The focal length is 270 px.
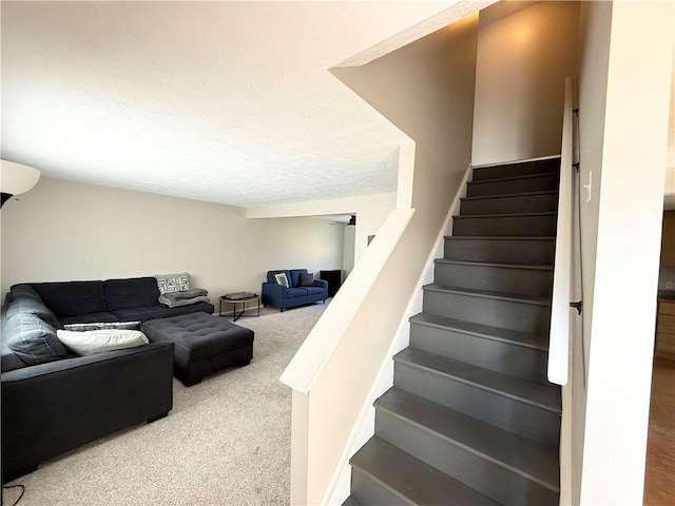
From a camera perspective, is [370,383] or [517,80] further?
[517,80]

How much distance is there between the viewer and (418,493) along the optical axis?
47.1 inches

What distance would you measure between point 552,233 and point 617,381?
1668 millimetres

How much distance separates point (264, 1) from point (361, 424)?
1840 mm

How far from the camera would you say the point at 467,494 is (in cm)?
120

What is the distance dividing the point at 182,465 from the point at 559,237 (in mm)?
2347

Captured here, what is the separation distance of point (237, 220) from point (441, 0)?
5.25m

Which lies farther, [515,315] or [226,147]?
[226,147]

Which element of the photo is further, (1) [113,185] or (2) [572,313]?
(1) [113,185]

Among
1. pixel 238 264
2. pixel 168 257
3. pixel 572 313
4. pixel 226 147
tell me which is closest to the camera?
pixel 572 313

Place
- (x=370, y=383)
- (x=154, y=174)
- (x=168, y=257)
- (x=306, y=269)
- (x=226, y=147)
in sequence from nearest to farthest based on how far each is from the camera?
(x=370, y=383) < (x=226, y=147) < (x=154, y=174) < (x=168, y=257) < (x=306, y=269)

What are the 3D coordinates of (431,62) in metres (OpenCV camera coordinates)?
(0.71, -1.44, 2.05)

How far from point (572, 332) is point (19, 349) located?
10.1 ft

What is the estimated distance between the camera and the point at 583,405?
0.79 meters

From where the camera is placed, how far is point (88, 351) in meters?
1.94

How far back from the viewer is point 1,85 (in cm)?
126

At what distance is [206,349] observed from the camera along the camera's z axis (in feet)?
8.90

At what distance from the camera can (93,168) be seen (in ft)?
9.11

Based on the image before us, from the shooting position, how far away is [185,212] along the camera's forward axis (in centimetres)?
476

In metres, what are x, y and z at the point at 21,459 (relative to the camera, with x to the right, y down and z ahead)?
(-1.82, 1.19, 1.56)

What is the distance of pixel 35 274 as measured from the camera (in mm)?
3393

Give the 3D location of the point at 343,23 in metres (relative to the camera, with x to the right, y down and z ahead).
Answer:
(0.02, -0.77, 0.91)

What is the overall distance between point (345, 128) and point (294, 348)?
9.67 ft
